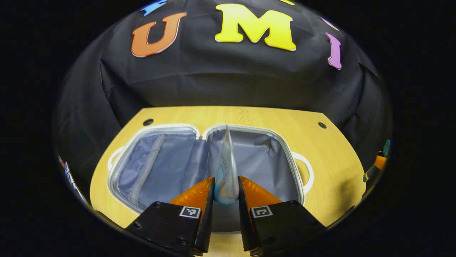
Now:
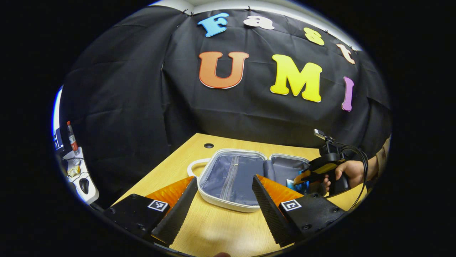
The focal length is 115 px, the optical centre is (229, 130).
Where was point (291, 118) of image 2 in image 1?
[252, 71]
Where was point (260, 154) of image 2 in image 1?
[194, 128]
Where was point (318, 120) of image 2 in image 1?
[295, 73]
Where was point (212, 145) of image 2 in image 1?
[152, 121]
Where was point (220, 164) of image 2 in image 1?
[140, 150]
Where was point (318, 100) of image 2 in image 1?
[292, 48]
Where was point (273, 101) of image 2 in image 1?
[222, 52]
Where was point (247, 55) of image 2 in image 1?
[184, 14]
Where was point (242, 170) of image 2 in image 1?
[166, 156]
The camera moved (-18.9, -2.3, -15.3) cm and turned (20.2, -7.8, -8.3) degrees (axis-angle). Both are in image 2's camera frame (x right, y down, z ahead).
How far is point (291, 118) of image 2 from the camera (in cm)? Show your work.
Same point in image 1: (252, 71)
Lens distortion: too large to triangulate
Depth ≈ 63.0 cm
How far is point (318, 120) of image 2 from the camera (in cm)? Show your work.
Same point in image 1: (295, 73)
Lens distortion: too large to triangulate
Depth ≈ 59.0 cm
